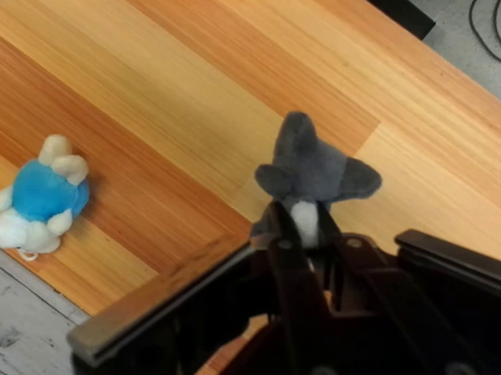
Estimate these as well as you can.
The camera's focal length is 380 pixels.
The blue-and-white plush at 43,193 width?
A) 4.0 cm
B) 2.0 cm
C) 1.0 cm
A
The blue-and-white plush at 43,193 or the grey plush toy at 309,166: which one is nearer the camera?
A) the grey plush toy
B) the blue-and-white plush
A
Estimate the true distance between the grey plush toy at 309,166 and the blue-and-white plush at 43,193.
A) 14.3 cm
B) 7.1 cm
A
